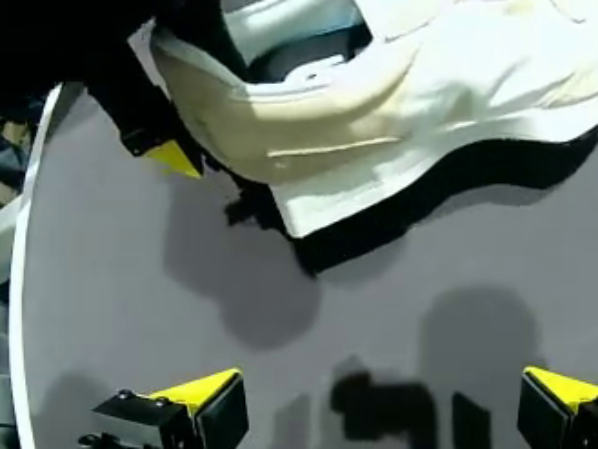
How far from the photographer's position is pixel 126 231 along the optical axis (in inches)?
12.21

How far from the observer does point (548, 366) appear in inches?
7.13

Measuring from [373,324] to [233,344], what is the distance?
0.09 m

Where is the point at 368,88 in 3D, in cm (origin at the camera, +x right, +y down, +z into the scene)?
(2.5, -5.3, 14.1)

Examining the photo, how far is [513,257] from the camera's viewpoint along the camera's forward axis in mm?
214

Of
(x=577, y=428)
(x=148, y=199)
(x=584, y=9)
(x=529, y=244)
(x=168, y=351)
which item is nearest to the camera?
(x=577, y=428)

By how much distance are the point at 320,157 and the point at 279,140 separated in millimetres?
21

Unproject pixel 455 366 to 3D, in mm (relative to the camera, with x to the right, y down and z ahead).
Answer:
(88, 83, 199)

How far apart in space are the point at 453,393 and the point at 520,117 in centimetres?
15.7

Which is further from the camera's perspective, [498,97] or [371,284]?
[371,284]

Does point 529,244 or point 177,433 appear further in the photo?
point 529,244

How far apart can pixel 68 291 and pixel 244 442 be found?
215 mm

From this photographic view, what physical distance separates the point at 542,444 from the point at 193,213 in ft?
0.89

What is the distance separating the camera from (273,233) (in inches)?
10.54

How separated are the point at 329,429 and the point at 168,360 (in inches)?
4.86

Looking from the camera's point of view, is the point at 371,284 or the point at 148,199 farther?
the point at 148,199

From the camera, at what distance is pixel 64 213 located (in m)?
0.35

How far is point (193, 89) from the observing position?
145 mm

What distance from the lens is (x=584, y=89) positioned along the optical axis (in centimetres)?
14.5

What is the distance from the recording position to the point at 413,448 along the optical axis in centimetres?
18.7

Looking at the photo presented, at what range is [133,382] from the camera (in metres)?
0.25

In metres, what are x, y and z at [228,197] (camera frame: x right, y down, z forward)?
(-0.055, -0.021, 0.291)

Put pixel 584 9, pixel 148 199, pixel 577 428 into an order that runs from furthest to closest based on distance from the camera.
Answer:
pixel 148 199 → pixel 584 9 → pixel 577 428
